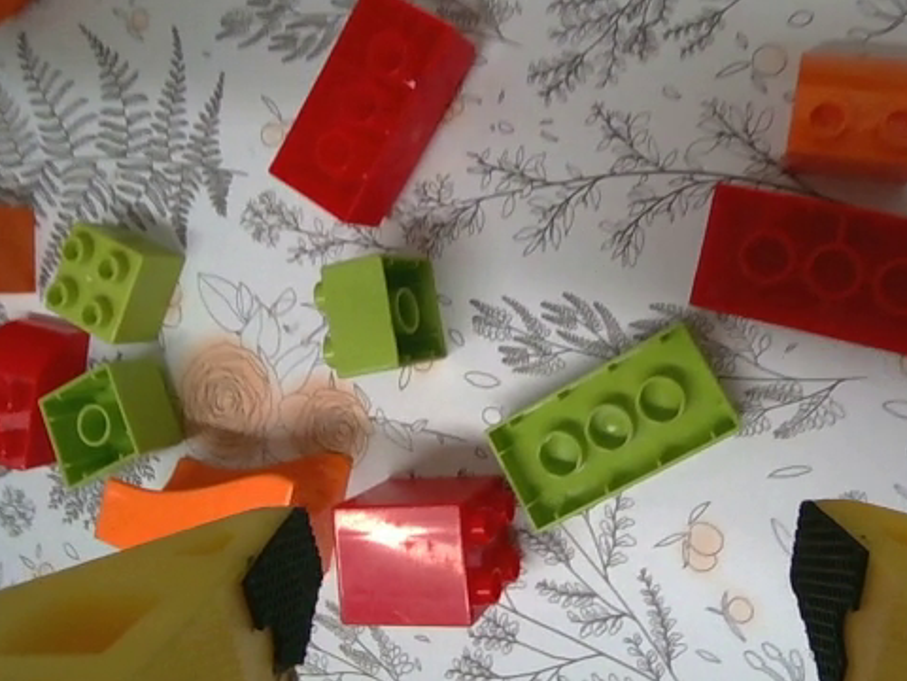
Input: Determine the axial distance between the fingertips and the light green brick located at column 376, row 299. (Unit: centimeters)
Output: Something like 10.5 centimeters.
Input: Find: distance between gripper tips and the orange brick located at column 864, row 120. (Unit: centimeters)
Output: About 12.4 centimeters straight-line.
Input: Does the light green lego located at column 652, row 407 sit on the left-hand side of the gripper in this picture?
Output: no
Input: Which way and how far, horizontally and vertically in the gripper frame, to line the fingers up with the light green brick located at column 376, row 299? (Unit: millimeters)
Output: Move the gripper 46 millimeters to the left and 22 millimeters down.
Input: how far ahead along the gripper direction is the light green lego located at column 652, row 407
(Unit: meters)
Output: 0.093 meters forward.
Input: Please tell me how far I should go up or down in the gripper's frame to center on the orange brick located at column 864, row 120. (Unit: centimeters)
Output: For the arm to point straight at the orange brick located at column 864, row 120, its up/down shift in the end effector's frame is 2.9 centimeters up.
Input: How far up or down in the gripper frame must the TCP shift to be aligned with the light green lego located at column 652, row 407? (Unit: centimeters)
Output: The gripper's vertical error to the light green lego located at column 652, row 407, expressed in its own frame, is 4.9 centimeters down.
